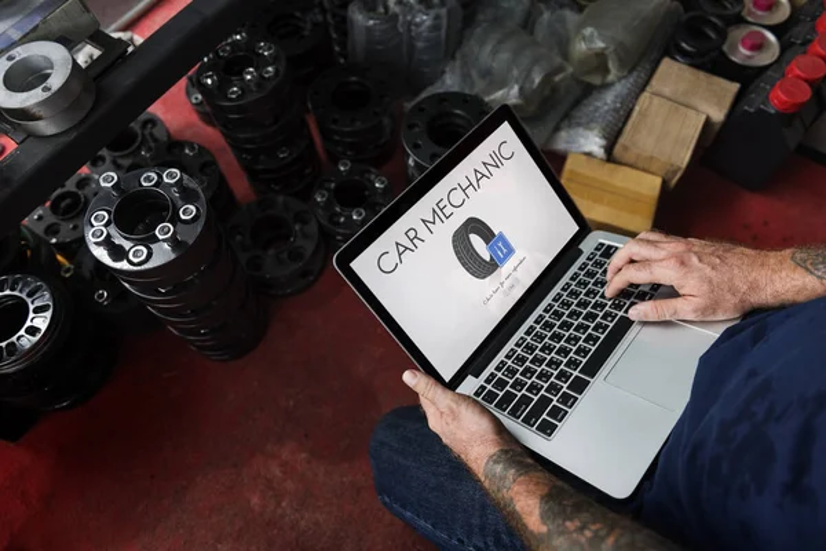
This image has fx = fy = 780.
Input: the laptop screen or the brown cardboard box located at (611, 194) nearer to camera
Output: laptop screen
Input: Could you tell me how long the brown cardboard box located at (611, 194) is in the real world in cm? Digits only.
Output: 15.9
